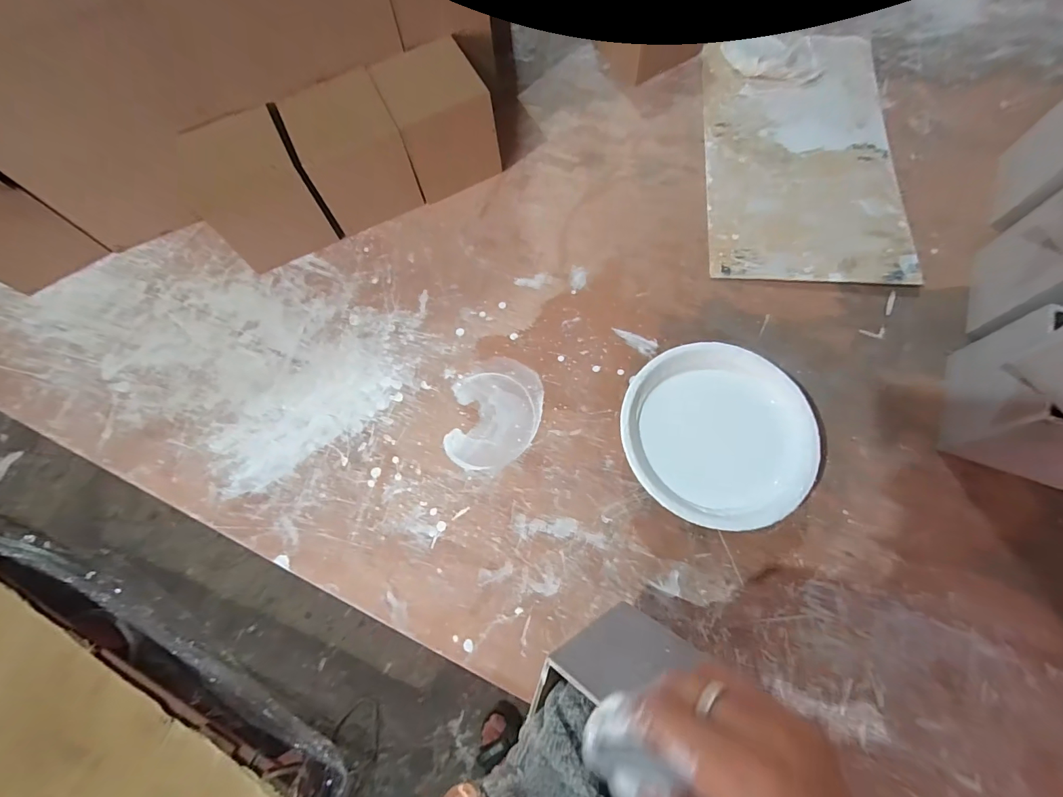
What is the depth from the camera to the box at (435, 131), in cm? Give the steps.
Edge pixels: (414, 48), (474, 185)
True size parallel to the image plane ~ 18.1 cm
Size in the image = sqrt((474 - 414)**2 + (185 - 48)**2) = 150 px
Focal length ~ 450 px
Depth = focal length * true size / size in the image = 450 * 18.1 / 150 = 54.3 cm
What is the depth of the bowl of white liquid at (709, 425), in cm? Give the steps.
Edge pixels: (620, 438), (823, 438)
True size parallel to the image plane ~ 19.6 cm
Size in the image = 823 - 620 = 203 px
Depth = focal length * true size / size in the image = 450 * 19.6 / 203 = 43.4 cm
